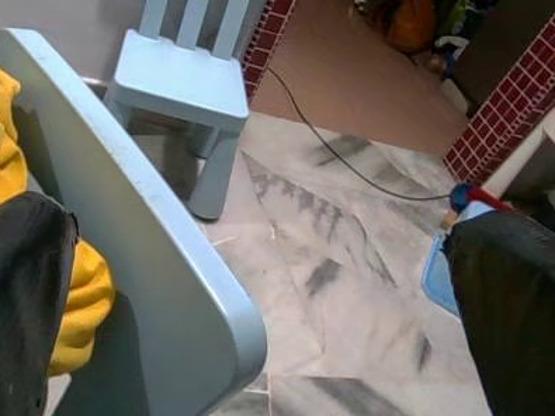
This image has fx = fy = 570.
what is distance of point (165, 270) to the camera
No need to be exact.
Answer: Around 37 centimetres.
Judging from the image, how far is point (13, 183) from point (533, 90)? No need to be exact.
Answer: Around 166 centimetres.
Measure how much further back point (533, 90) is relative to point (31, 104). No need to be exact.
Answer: Around 128 centimetres.
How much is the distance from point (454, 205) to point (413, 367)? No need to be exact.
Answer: Around 66 centimetres.
